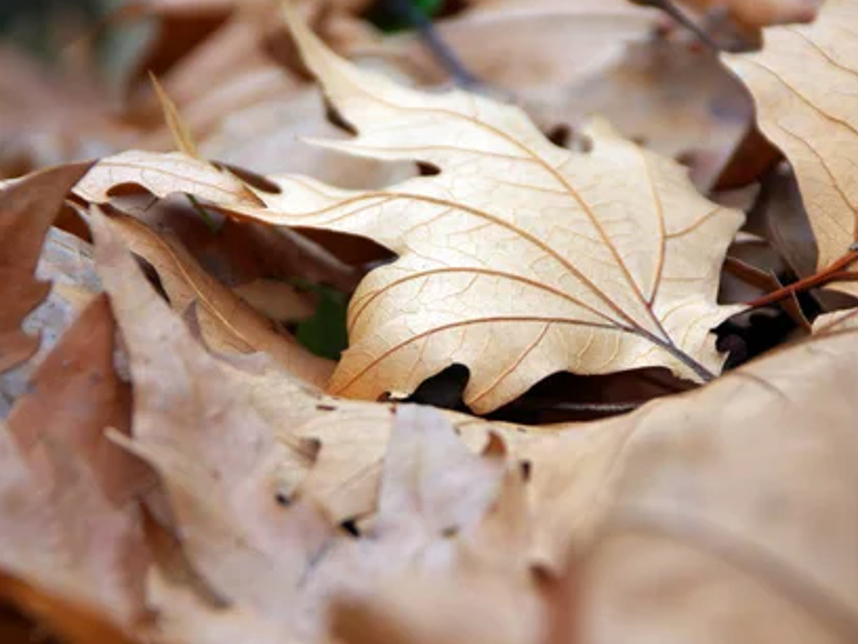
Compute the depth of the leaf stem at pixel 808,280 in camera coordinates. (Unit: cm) 40.4
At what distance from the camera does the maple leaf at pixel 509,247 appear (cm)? 40.6
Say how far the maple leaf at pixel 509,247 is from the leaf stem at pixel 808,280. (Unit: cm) 7.8
